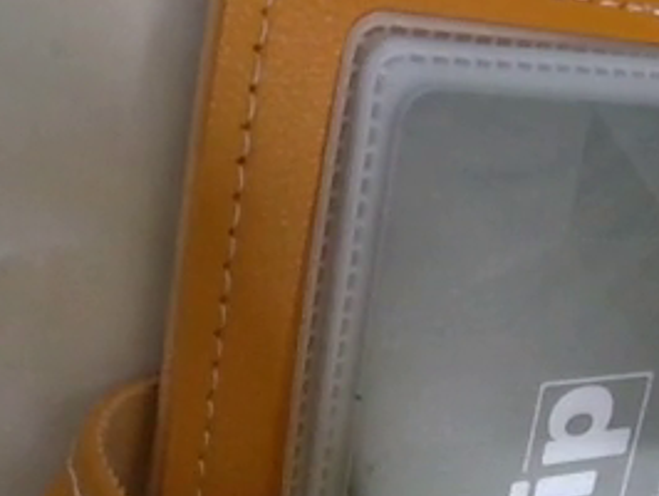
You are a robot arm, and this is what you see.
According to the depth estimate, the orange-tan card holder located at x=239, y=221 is 8.0 cm from the camera.
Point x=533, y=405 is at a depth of 9.8 cm.
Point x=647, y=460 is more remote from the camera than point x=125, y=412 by 2.4 cm.
